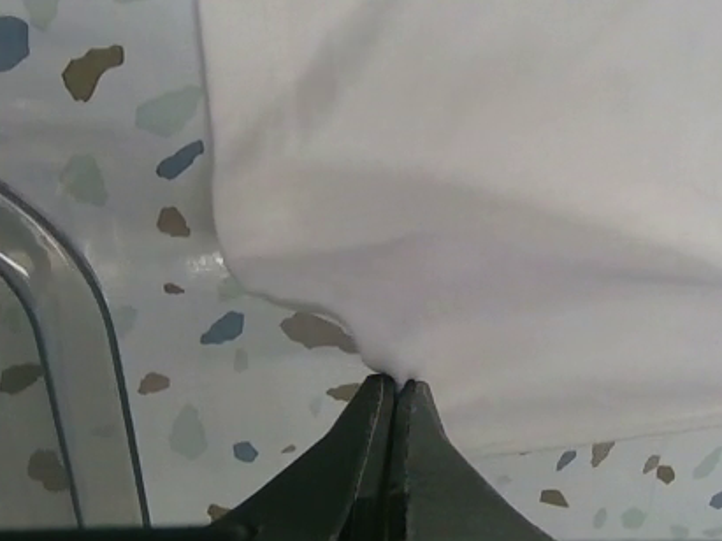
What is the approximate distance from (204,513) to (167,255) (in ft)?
0.33

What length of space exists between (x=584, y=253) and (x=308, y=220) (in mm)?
106

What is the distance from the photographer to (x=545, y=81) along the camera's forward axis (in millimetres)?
235

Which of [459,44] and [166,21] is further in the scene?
[459,44]

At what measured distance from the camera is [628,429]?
297 millimetres

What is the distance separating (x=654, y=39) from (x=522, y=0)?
0.183ft

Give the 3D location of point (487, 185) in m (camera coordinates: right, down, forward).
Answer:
(0.045, -0.030, 0.240)

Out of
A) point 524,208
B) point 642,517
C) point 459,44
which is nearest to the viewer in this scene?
point 459,44

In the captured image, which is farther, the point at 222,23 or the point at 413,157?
the point at 413,157

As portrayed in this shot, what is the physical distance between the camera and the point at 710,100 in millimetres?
253

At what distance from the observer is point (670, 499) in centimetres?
32.3

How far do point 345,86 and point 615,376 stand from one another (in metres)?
0.16

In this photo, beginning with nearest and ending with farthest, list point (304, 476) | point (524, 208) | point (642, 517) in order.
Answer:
point (304, 476)
point (524, 208)
point (642, 517)

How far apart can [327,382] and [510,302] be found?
74mm

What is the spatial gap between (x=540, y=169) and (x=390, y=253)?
0.06 meters

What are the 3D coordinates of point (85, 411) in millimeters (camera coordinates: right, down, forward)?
(-89, 46, 233)

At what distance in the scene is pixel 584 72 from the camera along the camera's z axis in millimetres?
238

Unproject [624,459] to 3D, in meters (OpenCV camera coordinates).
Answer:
(0.122, 0.088, 0.305)

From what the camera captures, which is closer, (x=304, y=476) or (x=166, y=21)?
(x=304, y=476)

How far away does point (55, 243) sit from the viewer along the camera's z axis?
0.703 ft

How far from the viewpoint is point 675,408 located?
0.30m

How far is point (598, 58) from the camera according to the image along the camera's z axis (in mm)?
237

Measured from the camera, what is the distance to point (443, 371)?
0.26 m
